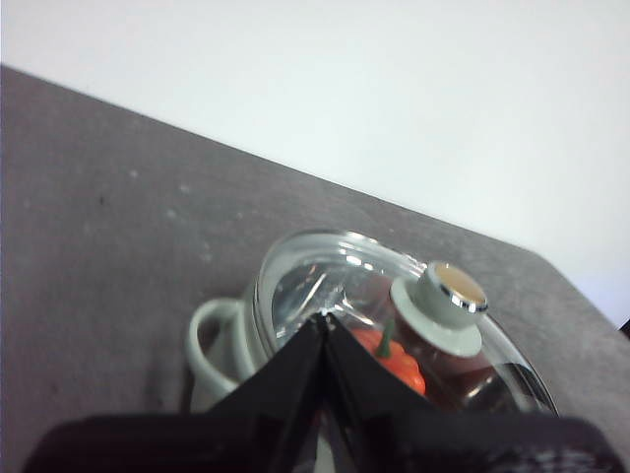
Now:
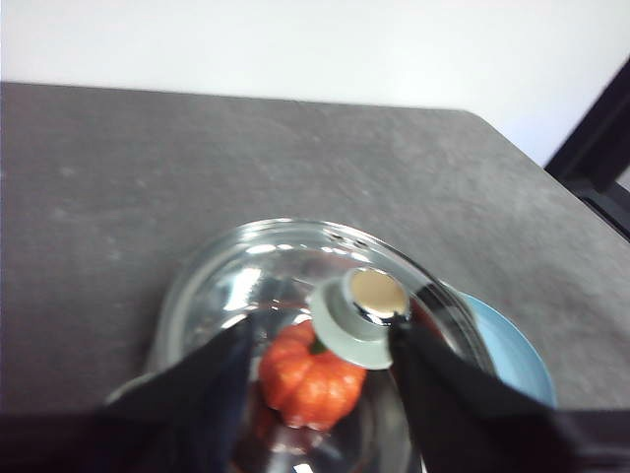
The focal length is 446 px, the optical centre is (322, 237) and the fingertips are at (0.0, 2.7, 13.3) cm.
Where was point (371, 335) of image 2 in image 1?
[450, 322]
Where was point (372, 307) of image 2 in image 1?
[456, 290]
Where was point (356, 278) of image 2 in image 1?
[443, 272]
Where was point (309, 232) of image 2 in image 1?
[390, 260]
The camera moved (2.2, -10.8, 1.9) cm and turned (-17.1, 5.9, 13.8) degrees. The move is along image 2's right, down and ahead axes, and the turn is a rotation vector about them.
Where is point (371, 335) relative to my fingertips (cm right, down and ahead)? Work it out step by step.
In image 1: (450, 322)
Lens distortion: small
Without the rotation = (450, 322) rotated by (17.1, -5.9, -13.8) degrees = (402, 162)
Shift in y = 162 - 335 = -173 px
Pixels from centre = 162 - 237 = -75 px
Depth = (focal length * move down - pixels from centre * move ahead) / shift = (446 * (-10.8) - (-75) * 1.9) / (-173) = (-4816.8 - (-142.5)) / (-173) = -4674.3 / (-173) = 27.0 cm
Right of the camera = (x - centre x) * depth / focal length = (371 - 322) * 27.0 / 446 = 3.0 cm
Down from the camera = (y - centre y) * depth / focal length = (335 - 237) * 27.0 / 446 = 5.9 cm
From the fingertips = (right, down, depth) - fingertips = (3.0, 5.9, 27.0) - (0.0, 2.7, 13.3) = (3.0, 3.2, 13.7) cm
Between the fingers? no
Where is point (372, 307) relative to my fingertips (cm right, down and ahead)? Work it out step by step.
In image 1: (456, 290)
Lens distortion: small
Without the rotation = (456, 290) rotated by (17.1, -5.9, -13.8) degrees = (402, 129)
Shift in y = 129 - 307 = -178 px
Pixels from centre = 129 - 237 = -108 px
Depth = (focal length * move down - pixels from centre * move ahead) / shift = (446 * (-10.8) - (-108) * 1.9) / (-178) = (-4816.8 - (-205.2)) / (-178) = -4611.6 / (-178) = 25.9 cm
Right of the camera = (x - centre x) * depth / focal length = (372 - 322) * 25.9 / 446 = 2.9 cm
Down from the camera = (y - centre y) * depth / focal length = (307 - 237) * 25.9 / 446 = 4.1 cm
From the fingertips = (right, down, depth) - fingertips = (2.9, 4.1, 25.9) - (0.0, 2.7, 13.3) = (2.9, 1.4, 12.6) cm
Between the fingers? no
